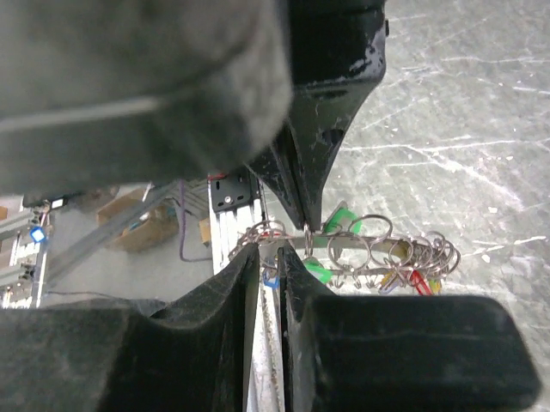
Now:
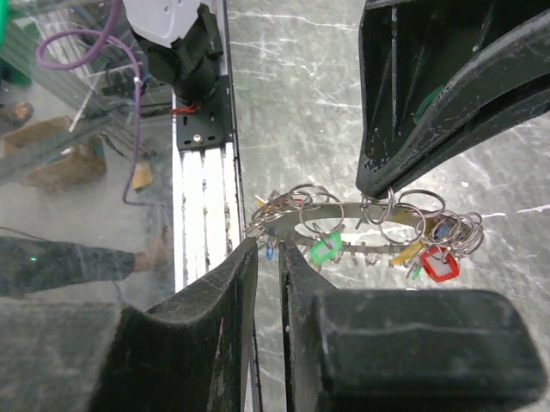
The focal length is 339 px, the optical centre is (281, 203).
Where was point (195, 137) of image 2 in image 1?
[226, 199]
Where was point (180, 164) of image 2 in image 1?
[217, 224]
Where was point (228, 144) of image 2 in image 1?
[255, 201]
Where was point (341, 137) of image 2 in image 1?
[358, 180]
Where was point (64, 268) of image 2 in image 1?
hidden
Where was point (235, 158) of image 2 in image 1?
[263, 213]
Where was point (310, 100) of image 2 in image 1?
hidden
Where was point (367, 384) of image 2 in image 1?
on the gripper
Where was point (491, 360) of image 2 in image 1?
on the gripper
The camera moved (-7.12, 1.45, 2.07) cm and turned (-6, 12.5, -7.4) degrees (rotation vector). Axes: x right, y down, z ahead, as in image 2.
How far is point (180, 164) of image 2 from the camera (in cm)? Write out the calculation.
Match in image 1: (217, 224)
Lens distortion: small
Without the rotation = (217, 224) rotated by (6, -12.5, 7.4) degrees = (136, 175)
Shift in x = 136 - 180 = -44 px
Pixels from centre = 136 - 281 = -145 px
Depth = (focal length * move right - pixels from centre * move ahead) / shift = (339 * (-7.12) - (-145) * 2.07) / (-44) = (-2413.68 - (-300.15)) / (-44) = -2113.53 / (-44) = 48.0 cm
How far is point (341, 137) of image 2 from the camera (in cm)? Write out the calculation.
Match in image 1: (358, 180)
Lens distortion: small
Without the rotation = (358, 180) rotated by (6, -12.5, 7.4) degrees = (288, 150)
Shift in x = 288 - 341 = -53 px
Pixels from centre = 288 - 281 = 7 px
Depth = (focal length * move right - pixels from centre * move ahead) / shift = (339 * (-7.12) - 7 * 2.07) / (-53) = (-2413.68 - 14.49) / (-53) = -2428.17 / (-53) = 45.8 cm
